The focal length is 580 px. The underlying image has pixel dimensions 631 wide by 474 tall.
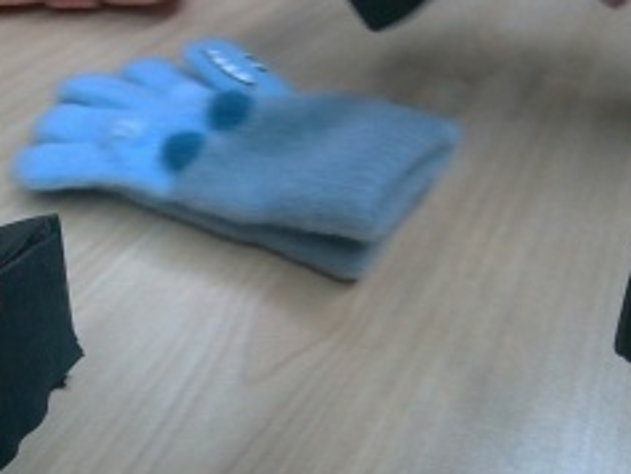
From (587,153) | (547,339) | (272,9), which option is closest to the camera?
(547,339)

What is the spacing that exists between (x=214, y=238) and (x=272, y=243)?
0.064 ft

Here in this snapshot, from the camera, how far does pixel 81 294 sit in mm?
159

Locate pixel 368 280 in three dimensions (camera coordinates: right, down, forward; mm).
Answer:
(15, 13, 172)

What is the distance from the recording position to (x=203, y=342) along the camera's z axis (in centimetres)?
15.2

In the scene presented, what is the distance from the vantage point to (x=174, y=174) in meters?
0.178

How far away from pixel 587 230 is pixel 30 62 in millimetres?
227

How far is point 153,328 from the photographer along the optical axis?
153mm

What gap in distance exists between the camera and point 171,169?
0.588 feet

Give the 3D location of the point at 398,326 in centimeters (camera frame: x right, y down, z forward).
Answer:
(2.3, 2.5, 16.2)

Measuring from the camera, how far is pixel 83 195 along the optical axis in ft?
0.607

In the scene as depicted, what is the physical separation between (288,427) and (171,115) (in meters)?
0.110

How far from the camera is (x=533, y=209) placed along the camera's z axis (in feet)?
0.664

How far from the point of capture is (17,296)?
72 millimetres

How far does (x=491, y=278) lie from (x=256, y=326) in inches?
2.88

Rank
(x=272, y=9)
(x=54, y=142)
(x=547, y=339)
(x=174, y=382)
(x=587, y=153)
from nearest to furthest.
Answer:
(x=174, y=382)
(x=547, y=339)
(x=54, y=142)
(x=587, y=153)
(x=272, y=9)

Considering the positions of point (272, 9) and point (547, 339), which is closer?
point (547, 339)

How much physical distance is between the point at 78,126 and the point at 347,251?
102mm

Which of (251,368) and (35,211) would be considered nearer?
(251,368)

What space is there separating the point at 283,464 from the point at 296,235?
0.064m

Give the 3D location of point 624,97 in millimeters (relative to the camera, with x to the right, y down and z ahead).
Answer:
(137, -62, 261)

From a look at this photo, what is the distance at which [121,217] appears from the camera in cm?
18.0

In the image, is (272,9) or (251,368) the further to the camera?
(272,9)
